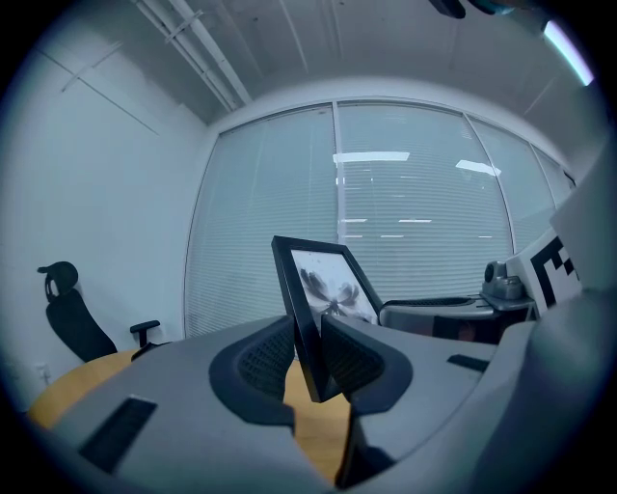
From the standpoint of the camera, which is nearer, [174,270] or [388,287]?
[388,287]

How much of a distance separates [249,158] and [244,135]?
0.35 m

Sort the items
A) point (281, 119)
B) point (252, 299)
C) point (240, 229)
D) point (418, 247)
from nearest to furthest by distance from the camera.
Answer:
point (418, 247), point (252, 299), point (240, 229), point (281, 119)

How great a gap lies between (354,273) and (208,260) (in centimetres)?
110.7

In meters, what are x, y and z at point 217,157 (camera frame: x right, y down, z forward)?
(-0.857, -0.827, 1.117)

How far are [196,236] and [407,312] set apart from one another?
135.4 cm

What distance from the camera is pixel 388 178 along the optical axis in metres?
0.74

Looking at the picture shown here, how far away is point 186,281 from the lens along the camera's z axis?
0.98 m

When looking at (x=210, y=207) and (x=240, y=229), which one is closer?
(x=240, y=229)

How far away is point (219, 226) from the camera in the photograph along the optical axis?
961 millimetres

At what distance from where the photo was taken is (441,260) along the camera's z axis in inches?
23.85

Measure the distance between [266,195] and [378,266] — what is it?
789 mm

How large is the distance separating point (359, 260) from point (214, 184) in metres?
1.25

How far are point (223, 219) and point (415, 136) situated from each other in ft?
4.91

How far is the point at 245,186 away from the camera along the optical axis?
3.150 ft

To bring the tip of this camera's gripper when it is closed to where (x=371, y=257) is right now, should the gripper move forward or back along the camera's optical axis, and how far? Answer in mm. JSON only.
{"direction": "forward", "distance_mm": 587}

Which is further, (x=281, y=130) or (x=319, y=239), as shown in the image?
(x=281, y=130)

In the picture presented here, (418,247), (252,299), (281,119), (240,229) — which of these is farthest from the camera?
(281,119)

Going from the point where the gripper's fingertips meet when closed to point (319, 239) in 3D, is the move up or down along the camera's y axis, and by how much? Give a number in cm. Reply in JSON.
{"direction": "up", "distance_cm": 8.5}

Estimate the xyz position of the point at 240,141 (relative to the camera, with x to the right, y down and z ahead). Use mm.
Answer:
(-613, -940, 1078)

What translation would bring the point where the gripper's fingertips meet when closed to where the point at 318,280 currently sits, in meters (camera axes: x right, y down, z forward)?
(0.002, -0.020, 0.029)

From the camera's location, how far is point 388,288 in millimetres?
652

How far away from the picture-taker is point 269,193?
89.9 cm

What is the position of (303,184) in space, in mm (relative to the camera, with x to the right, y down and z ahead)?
(-33, -373, 852)

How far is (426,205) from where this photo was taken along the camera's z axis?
2.180 ft

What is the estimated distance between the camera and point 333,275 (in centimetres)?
14.9

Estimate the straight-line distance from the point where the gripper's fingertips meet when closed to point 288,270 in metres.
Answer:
0.05
